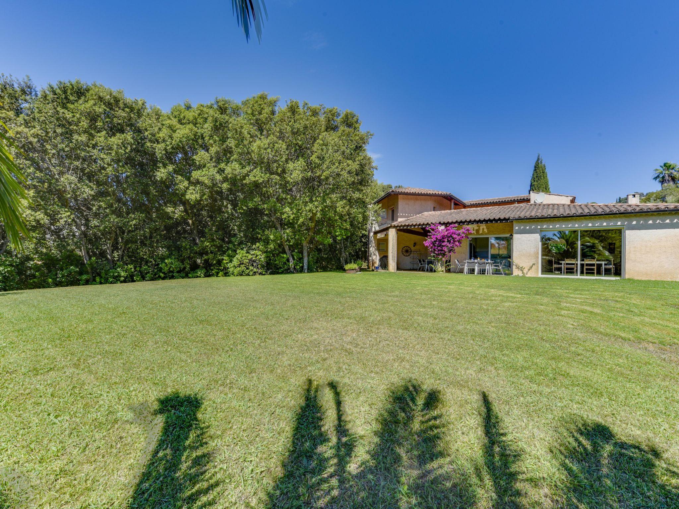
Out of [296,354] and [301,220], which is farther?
[301,220]

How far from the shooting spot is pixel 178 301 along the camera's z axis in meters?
7.48

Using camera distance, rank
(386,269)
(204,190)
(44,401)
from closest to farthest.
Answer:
(44,401), (204,190), (386,269)

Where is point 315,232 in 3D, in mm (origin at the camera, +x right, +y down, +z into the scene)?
(-1701, -1560, 18625)

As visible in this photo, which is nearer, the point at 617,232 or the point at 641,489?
the point at 641,489

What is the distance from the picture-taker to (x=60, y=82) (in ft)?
45.5

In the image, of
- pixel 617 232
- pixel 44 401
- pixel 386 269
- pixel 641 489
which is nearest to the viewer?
pixel 641 489

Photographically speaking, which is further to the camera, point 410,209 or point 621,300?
point 410,209

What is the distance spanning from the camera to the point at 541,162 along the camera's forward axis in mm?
36406

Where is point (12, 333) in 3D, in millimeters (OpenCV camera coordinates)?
(-5664, 1369, 4559)

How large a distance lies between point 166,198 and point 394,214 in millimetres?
16393

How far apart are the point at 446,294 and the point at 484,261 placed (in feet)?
30.3

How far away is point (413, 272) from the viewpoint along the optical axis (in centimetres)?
1688

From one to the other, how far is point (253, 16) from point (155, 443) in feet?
10.8

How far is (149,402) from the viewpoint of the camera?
8.61ft

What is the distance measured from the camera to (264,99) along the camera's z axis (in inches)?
691

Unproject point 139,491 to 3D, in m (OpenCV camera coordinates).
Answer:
(-1.31, 1.56, 1.73)

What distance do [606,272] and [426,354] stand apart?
15.2 m

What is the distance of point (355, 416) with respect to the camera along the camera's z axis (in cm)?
245

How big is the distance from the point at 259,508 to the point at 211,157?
18107mm

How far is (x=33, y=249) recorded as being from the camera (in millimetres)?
13438

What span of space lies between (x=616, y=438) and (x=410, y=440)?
163 centimetres

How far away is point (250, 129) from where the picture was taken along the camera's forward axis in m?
16.3
